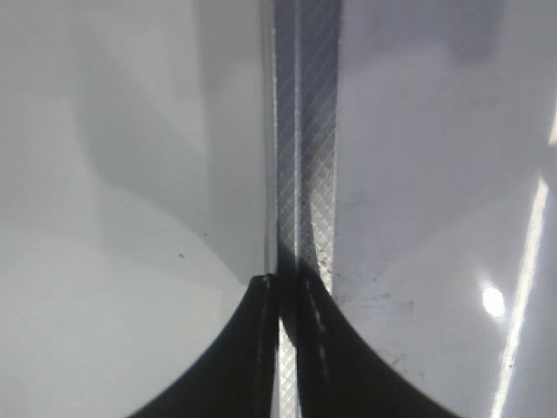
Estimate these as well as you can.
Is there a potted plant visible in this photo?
No, there is no potted plant in view.

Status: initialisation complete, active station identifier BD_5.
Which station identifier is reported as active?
BD_5

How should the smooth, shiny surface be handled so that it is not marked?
It should be touched lightly with clean, soft contact so that it is not scratched or smudged.

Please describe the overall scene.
The photo is a close view of a pale grey, somewhat reflective surface divided by a vertical grey strip with a fine texture. A dark, pointed shape rises from the bottom edge, and bright reflections appear on the right. A few small dark specks are scattered over the surface.

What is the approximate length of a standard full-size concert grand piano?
About 2.7 metres

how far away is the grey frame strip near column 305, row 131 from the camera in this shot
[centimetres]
About 10.8 cm.

